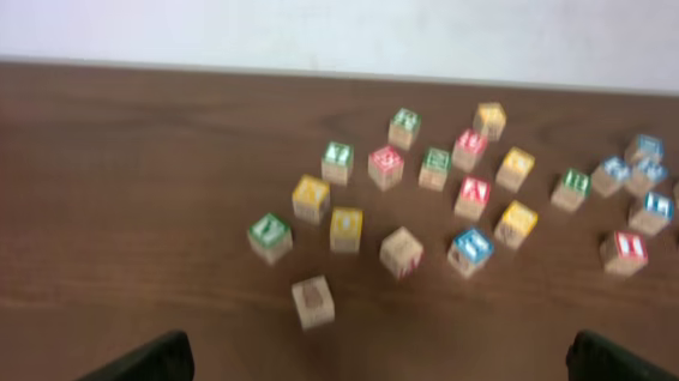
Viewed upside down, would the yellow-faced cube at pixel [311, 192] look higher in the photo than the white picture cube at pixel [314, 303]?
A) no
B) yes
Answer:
A)
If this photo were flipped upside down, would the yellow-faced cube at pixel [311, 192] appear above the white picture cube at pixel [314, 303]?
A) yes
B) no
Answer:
B)
